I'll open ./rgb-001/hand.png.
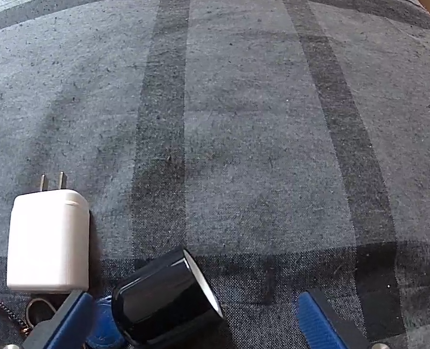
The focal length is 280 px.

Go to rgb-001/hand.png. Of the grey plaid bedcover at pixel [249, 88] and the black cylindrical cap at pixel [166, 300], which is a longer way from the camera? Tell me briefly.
That would be the grey plaid bedcover.
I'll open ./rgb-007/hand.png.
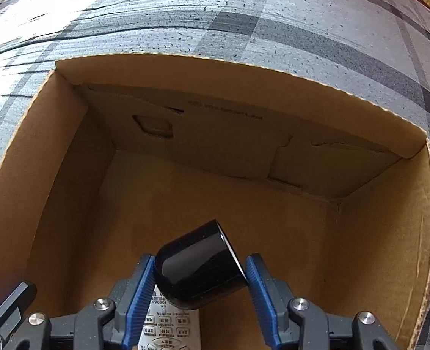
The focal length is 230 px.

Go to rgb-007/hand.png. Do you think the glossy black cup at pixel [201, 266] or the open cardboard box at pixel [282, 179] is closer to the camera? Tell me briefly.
Pretty sure it's the glossy black cup.
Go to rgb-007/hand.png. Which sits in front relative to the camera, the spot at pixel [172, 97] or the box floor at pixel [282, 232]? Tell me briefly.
The spot at pixel [172, 97], by the look of it.
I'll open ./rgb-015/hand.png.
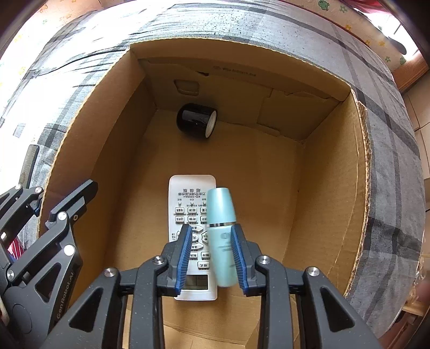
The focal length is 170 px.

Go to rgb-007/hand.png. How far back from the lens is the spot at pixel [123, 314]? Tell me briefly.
6.5 cm.
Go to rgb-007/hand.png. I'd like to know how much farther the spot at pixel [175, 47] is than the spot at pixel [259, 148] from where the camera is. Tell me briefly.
It's 10.5 cm deeper.
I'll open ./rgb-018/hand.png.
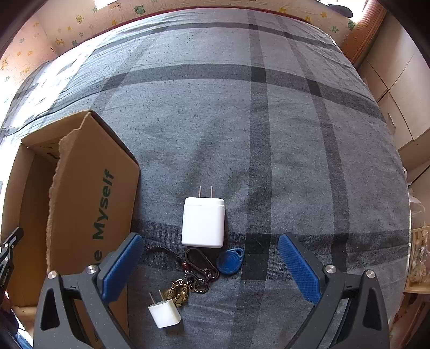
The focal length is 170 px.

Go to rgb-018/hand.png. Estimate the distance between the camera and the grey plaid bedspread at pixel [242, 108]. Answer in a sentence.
The camera is 22.2 cm from the grey plaid bedspread at pixel [242, 108].
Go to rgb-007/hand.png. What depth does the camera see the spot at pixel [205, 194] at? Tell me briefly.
I'd say 18.8 cm.
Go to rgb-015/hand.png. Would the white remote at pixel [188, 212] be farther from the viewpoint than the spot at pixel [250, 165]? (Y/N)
N
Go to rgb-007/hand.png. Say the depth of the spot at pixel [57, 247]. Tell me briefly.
It's about 14.1 cm away.
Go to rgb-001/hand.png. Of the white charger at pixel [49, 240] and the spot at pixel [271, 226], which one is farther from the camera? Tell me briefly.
Farther: the spot at pixel [271, 226]
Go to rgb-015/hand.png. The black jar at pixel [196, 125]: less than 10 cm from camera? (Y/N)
N
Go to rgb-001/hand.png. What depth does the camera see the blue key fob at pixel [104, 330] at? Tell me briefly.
It's roughly 11.3 cm from the lens.
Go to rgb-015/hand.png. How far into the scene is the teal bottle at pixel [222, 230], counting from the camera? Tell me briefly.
Around 12.1 cm.
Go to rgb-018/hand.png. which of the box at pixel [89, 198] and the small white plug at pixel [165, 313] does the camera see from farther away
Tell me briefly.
The small white plug, by depth.
